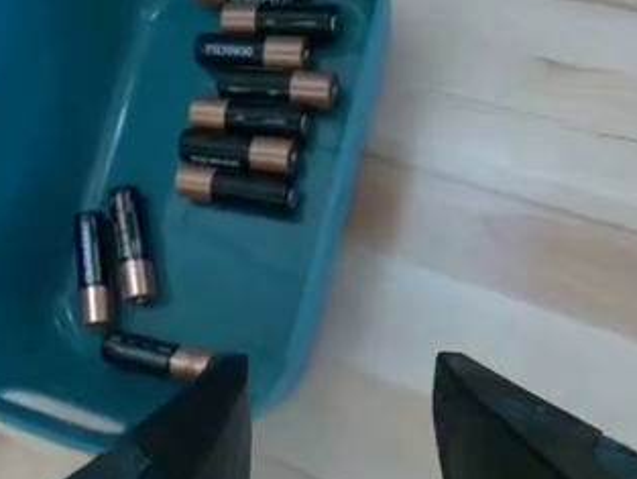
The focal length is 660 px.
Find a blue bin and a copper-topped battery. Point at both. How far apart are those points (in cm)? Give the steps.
Blue bin: at (74, 76), depth ≈ 27.9 cm
Copper-topped battery: at (296, 86), depth ≈ 25.4 cm
Offset across the image ≈ 9.4 cm
Depth offset = 27.9 − 25.4 = 2.5 cm
Straight-line distance = √(offset across the image² + depth offset²) = √(9.4² + 2.5²) = 9.7 cm
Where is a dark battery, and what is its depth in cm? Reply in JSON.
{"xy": [222, 51], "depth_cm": 26.7}
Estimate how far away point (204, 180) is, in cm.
26.2
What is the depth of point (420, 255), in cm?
24.4
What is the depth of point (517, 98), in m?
0.241
